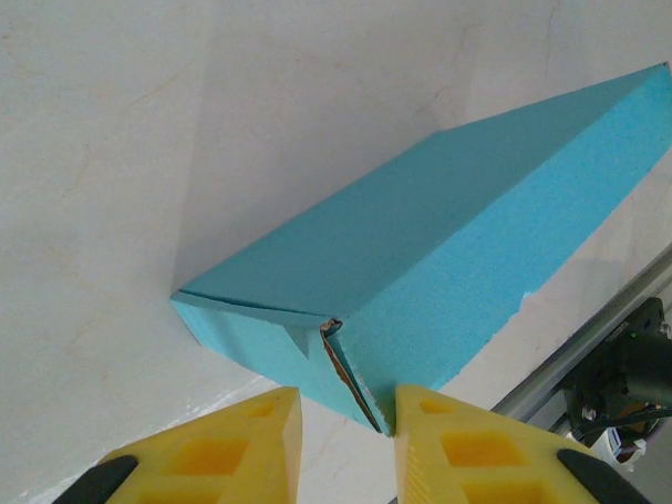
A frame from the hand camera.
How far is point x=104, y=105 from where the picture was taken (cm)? I'd say 17.5 centimeters.
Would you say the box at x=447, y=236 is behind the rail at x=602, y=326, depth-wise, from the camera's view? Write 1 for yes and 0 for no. 0
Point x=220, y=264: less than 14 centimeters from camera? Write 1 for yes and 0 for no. 0
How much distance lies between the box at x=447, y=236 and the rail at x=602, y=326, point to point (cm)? The distance is about 38.7 centimeters.
